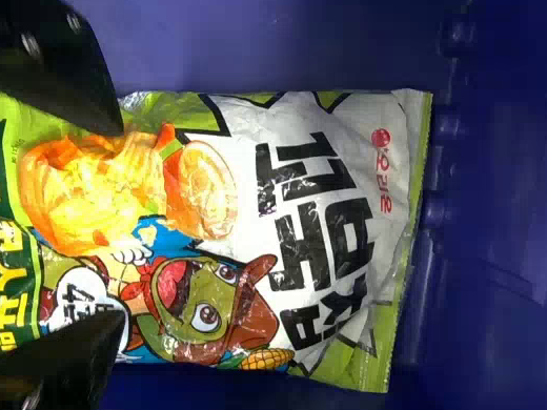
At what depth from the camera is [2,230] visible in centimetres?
19.1

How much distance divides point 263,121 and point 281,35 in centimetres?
6.5

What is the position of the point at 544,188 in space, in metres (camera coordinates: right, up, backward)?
(0.113, 0.007, -0.170)

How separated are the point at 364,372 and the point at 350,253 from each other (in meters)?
0.077

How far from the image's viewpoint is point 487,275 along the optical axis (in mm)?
200

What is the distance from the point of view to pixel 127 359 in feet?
0.641

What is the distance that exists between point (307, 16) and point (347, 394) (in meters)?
0.213

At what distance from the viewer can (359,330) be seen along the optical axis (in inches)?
8.86

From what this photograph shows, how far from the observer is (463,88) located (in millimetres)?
234

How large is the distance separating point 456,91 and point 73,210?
8.37 inches

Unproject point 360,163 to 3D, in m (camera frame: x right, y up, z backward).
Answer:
(0.044, 0.021, -0.212)

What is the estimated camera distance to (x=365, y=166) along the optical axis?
21.3 centimetres

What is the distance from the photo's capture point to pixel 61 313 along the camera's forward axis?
0.191 m

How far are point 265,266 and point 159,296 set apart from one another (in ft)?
0.169

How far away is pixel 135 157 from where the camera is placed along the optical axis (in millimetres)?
180

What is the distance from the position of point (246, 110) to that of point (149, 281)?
0.092 metres

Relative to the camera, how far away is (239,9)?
23.1 centimetres

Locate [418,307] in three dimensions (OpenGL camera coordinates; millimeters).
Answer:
(89, -64, -252)
